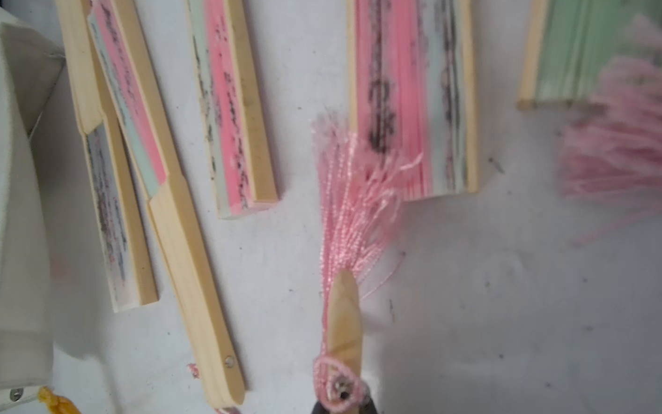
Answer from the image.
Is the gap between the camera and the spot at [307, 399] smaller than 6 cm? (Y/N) N.
